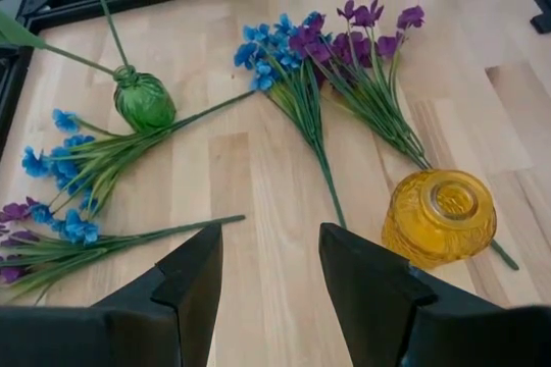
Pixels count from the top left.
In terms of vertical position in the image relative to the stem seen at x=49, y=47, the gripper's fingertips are further down.
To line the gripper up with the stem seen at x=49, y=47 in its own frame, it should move 181 millimeters left and 73 millimeters up.
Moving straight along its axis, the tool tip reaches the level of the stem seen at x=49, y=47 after 217 millimeters.
